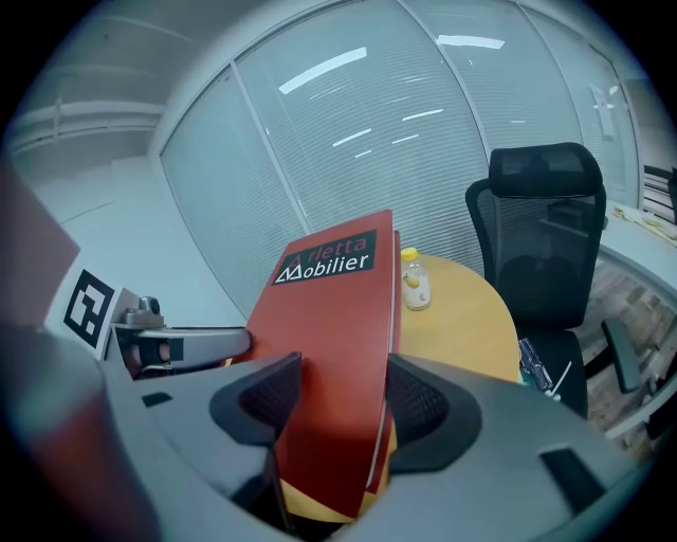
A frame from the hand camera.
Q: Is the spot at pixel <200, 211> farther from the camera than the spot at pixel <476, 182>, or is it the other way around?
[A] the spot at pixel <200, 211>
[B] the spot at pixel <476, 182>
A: A
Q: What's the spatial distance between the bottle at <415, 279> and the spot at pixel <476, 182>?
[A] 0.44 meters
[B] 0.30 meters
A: A
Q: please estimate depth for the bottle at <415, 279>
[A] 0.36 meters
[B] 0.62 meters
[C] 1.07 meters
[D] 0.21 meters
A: A
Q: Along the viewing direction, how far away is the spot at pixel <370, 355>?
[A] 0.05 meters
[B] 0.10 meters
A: B
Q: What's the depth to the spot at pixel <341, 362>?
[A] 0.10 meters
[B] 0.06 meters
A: A
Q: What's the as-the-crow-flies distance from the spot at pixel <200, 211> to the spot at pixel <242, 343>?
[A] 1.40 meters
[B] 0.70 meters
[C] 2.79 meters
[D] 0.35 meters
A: A
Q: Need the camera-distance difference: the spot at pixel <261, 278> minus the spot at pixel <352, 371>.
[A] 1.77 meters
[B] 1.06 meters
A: B
